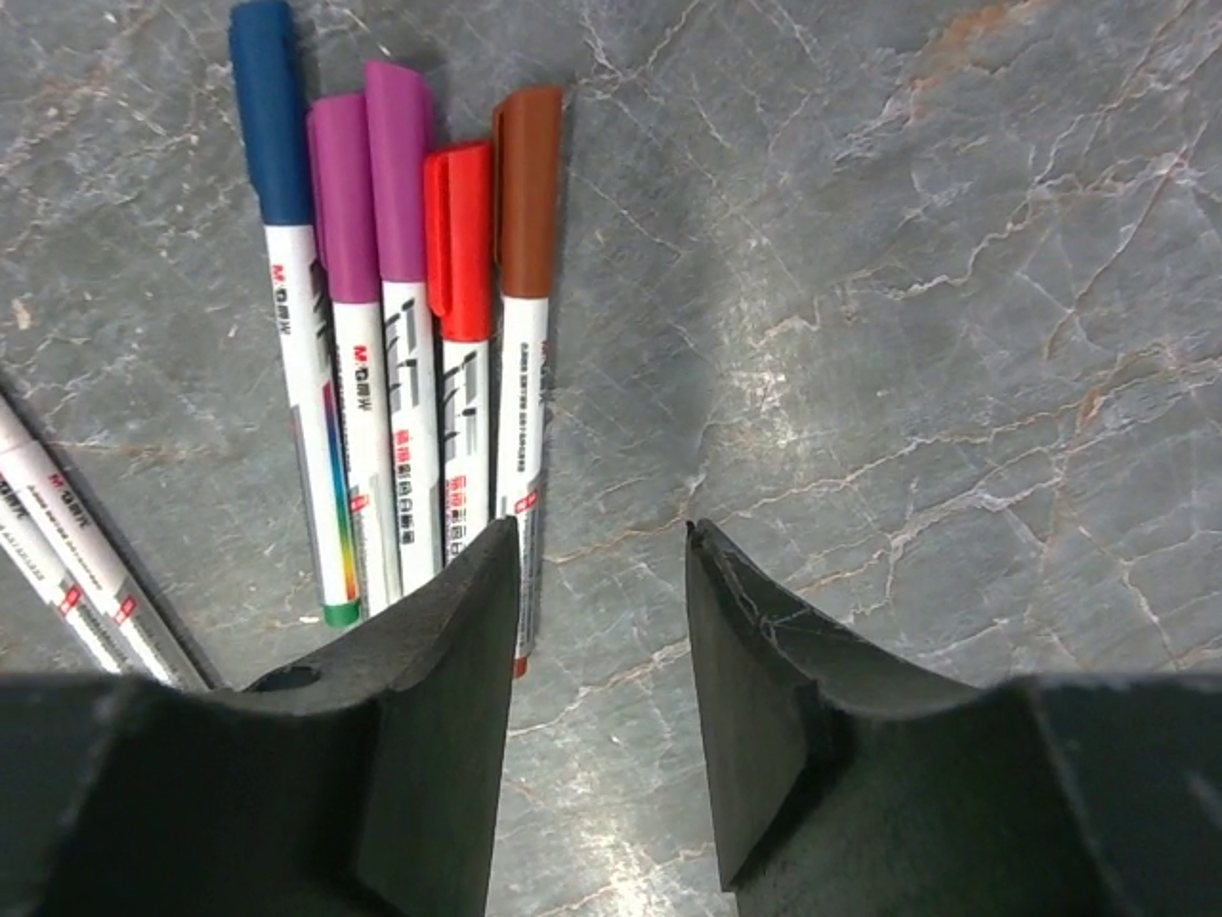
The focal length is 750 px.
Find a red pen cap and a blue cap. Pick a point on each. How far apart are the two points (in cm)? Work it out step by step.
Red pen cap: pixel (455, 170), depth ≈ 15.0 cm
Blue cap: pixel (260, 33), depth ≈ 14.3 cm
Difference across the image ≈ 4.4 cm
Depth difference = 15.0 - 14.3 = 0.7 cm
Total distance = √(difference across the image² + depth difference²) = √(4.4² + 0.7²) = 4.5 cm
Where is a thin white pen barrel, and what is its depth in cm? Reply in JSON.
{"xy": [405, 300], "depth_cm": 16.0}
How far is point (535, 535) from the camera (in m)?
0.19
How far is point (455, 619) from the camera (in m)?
0.09
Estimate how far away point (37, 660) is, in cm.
20.9
